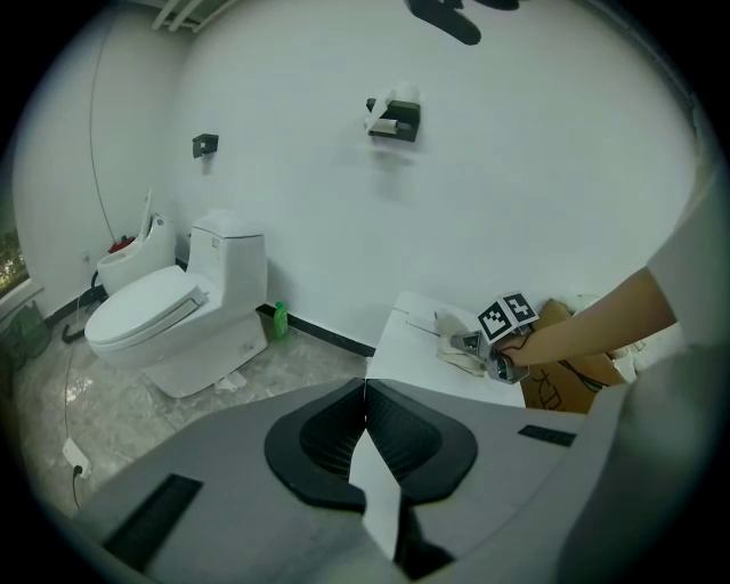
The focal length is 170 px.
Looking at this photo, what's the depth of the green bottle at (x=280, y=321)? 88.7 cm, roughly.
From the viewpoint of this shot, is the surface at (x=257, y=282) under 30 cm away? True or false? false
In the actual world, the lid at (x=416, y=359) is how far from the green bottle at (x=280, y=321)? Looks like 78.9 cm.
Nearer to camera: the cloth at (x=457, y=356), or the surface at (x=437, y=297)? That would be the cloth at (x=457, y=356).
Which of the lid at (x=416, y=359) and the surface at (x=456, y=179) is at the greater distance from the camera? The surface at (x=456, y=179) is the farther one.
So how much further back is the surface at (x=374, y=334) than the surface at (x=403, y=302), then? By about 31.4 cm.
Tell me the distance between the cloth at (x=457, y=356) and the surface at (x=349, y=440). Around 36.6 cm.
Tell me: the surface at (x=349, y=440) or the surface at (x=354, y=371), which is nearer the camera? The surface at (x=349, y=440) is closest.
